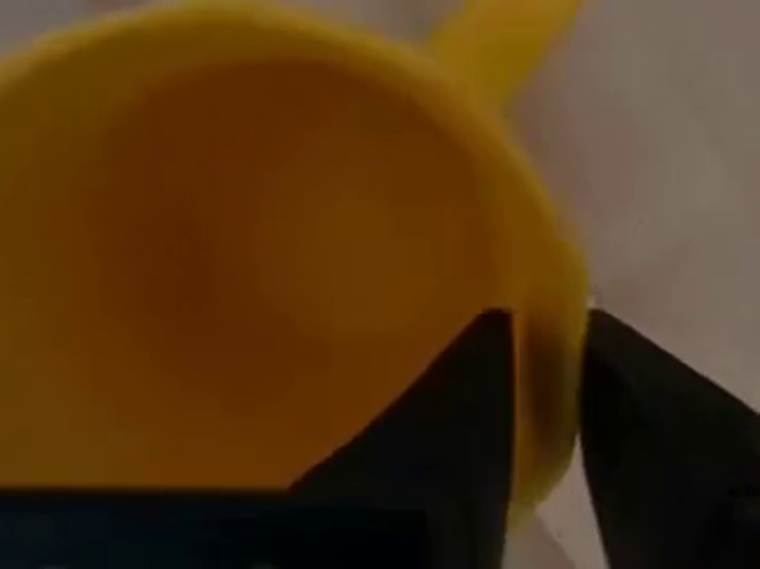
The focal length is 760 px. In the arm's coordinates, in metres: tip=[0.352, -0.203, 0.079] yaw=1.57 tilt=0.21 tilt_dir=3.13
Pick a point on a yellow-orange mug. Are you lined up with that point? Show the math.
Yellow-orange mug: at (213, 258)
Where the gripper would land: (557, 350)
Offset right in the image ≈ -0.062 m
Offset up in the image ≈ 0.006 m
Image right, in the arm's axes = (cos(yaw), sin(yaw)) = (cos(1.57), sin(1.57)) = (0.001, 1.000)
Image up, in the arm's axes = (-sin(yaw), cos(yaw)) = (-1.000, 0.001)
Move = offset right × image right + offset up × image up = -0.062 × (0.001, 1.000) + 0.006 × (-1.000, 0.001) = (-0.006, -0.062) m
Goal = tip + move = (0.352, -0.203) + (-0.006, -0.062) = (0.346, -0.265) m
Length of the move = √((-0.006)² + (-0.062)²) = 0.062 m
Lined up (within 0.02 m)? 0.062 ≥ 0.02, so no
